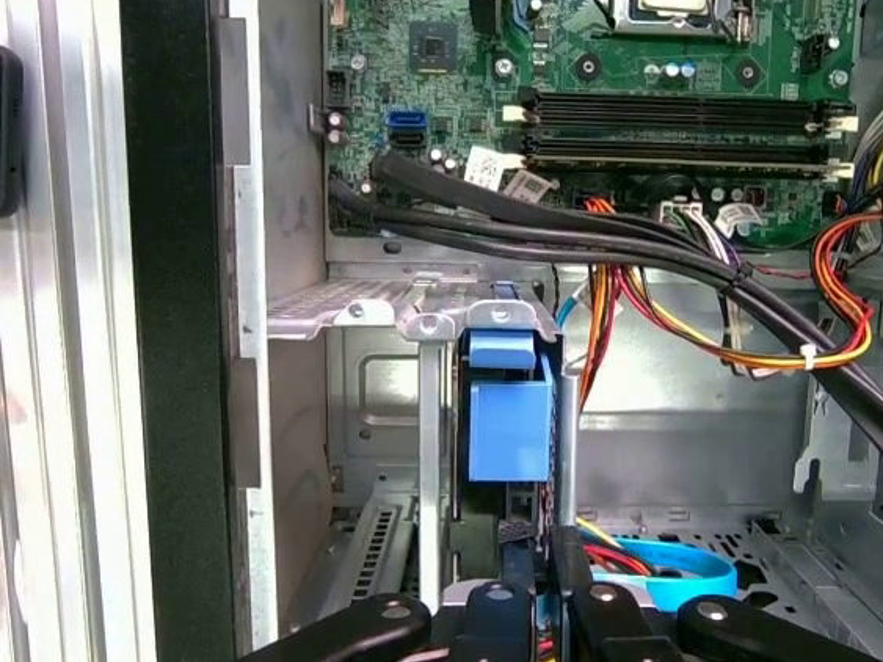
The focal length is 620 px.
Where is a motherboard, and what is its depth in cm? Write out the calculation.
Position in the image: (635, 61)
Edge pixels: (328, 81), (850, 81)
Apparent span = 850 − 328 = 522 px
Real span ≈ 24.1 cm
Distance from the camera = focal length × real span ÷ apparent span = 620 × 24.1 ÷ 522 = 28.6 cm
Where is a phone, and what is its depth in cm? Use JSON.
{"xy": [11, 72], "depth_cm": 28.5}
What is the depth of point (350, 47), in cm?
28.0
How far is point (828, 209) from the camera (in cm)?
29.5
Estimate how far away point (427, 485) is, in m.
0.165
